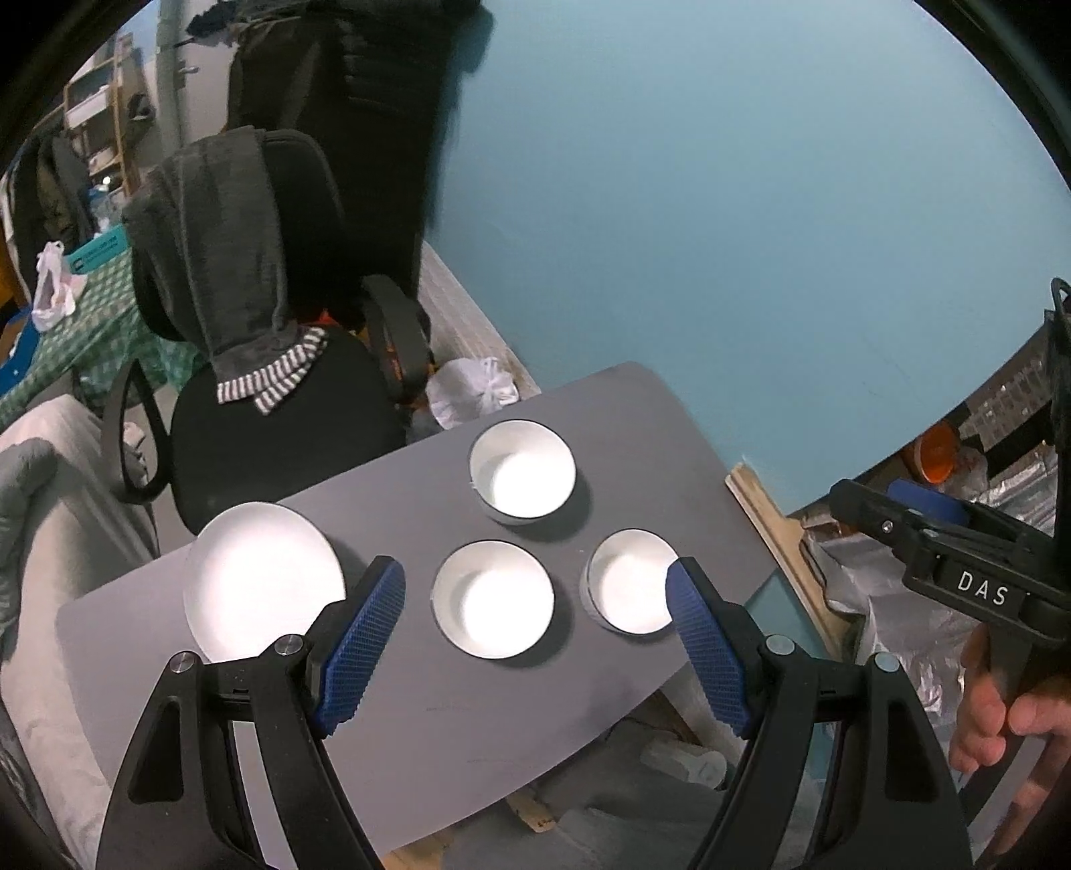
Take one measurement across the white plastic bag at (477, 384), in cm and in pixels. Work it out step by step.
Actual size ~ 19.6 cm
Edge pixels: (428, 403), (509, 372)
Size in pixels = sqrt((509 - 428)**2 + (403 - 372)**2) = 87 px
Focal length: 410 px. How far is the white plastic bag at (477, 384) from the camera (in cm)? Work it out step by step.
Depth = focal length * actual size / size in pixels = 410 * 19.6 / 87 = 92.4 cm
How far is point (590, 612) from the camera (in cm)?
38.4
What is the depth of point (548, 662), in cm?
37.6
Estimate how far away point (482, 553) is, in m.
0.37
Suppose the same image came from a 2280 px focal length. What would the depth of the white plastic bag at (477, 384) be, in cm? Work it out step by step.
Depth = focal length * actual size / size in pixels = 2280 * 19.6 / 87 = 513.7 cm
